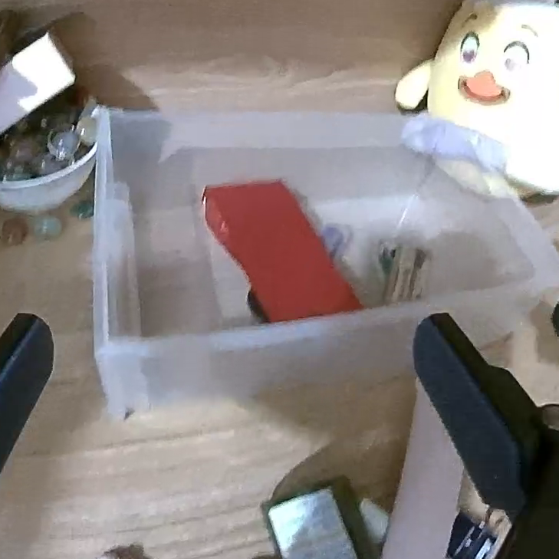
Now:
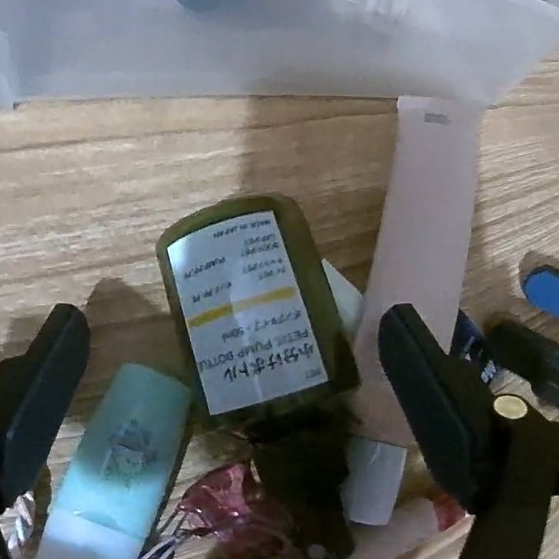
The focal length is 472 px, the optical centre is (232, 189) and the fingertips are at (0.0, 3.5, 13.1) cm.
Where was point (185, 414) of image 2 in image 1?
out of view
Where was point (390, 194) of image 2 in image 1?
[409, 447]
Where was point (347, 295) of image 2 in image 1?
[378, 520]
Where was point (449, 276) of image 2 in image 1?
[447, 498]
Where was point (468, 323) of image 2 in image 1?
[469, 519]
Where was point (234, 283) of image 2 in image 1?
[309, 530]
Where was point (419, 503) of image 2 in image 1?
out of view
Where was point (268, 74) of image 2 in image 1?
[323, 370]
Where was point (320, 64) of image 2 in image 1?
[359, 359]
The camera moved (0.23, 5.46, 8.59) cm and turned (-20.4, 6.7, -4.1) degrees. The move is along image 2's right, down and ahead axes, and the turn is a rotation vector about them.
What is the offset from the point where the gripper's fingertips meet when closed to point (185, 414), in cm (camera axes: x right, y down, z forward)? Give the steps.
In image 1: out of view, so can't triangulate
Depth ≈ 11.1 cm
Right of the camera ≈ -1.2 cm
Down from the camera ≈ 5.8 cm
Offset = (right, down, depth) - fingertips = (-1.2, 5.8, 11.1) - (0.0, 3.5, 13.1) = (-1.2, 2.3, -2.0) cm
Between the fingers? maybe
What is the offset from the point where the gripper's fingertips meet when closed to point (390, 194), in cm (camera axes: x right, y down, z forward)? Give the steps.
In image 1: (409, 447)
Lens distortion: too large to triangulate
Depth ≈ 14.7 cm
Right of the camera ≈ 5.1 cm
Down from the camera ≈ 0.2 cm
Offset = (right, down, depth) - fingertips = (5.1, 0.2, 14.7) - (0.0, 3.5, 13.1) = (5.1, -3.3, 1.6) cm
Between the fingers? no
